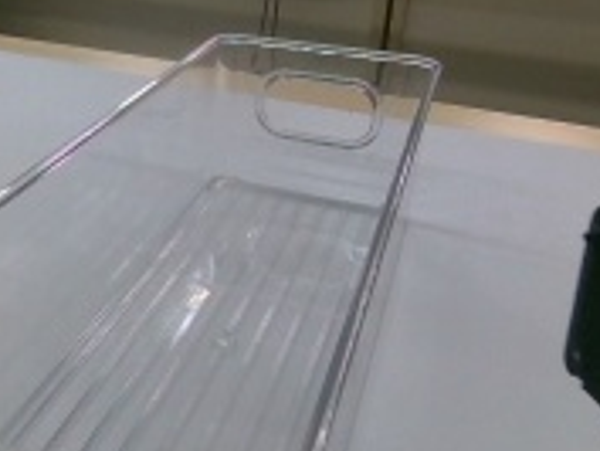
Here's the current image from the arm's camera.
> i need the depth for the spot at pixel 371,55
(in cm) Digits only.
32.3
> What distance separates the spot at pixel 574,59 from the spot at pixel 303,367, in cm? Digits only.
141.8
> In this picture, how far from the camera is the spot at pixel 303,367, in cm? Digits only.
25.5
> In terms of depth, which comes first from the camera: the spot at pixel 574,59 or the spot at pixel 201,198?
spot at pixel 201,198
